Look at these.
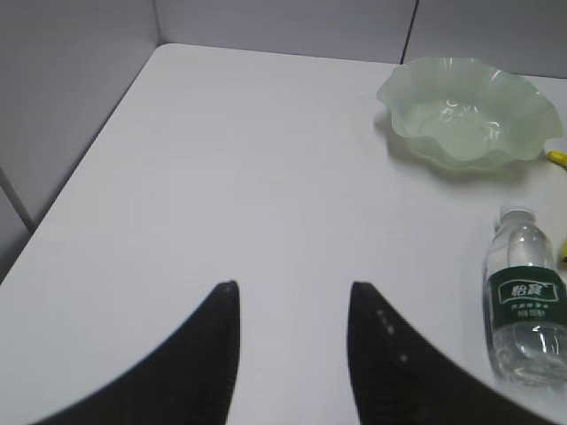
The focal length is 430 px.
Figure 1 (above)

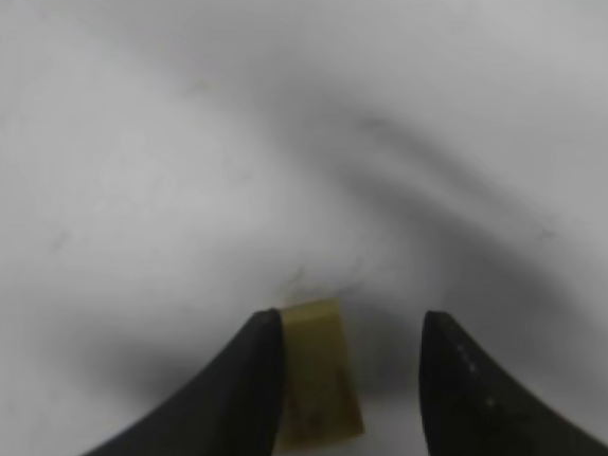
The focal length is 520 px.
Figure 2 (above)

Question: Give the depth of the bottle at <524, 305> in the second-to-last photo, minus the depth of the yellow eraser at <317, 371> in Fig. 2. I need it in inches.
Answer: 8.8 inches

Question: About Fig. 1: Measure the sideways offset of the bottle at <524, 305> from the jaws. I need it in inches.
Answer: right 7.4 inches

